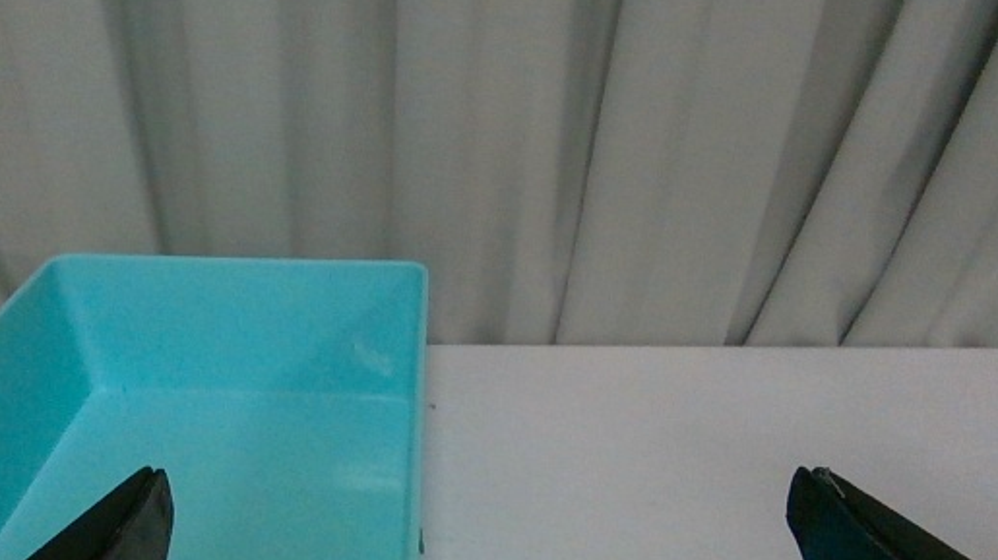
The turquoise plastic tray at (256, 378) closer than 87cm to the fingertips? Yes.
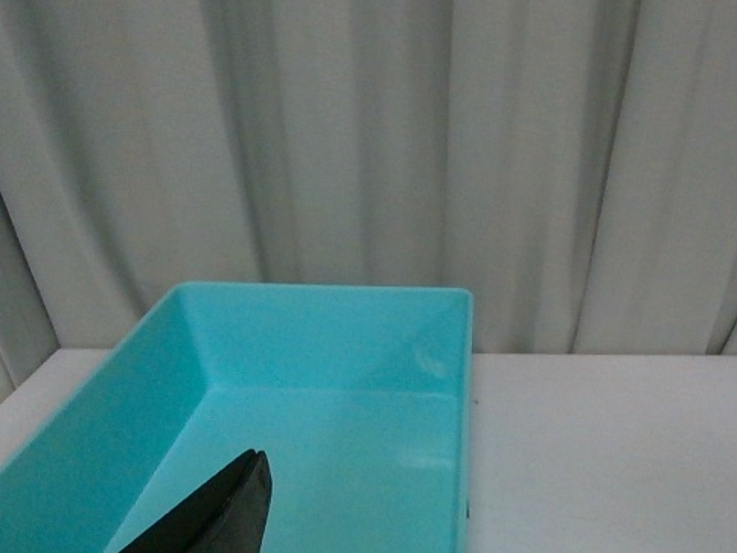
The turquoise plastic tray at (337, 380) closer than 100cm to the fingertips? Yes.
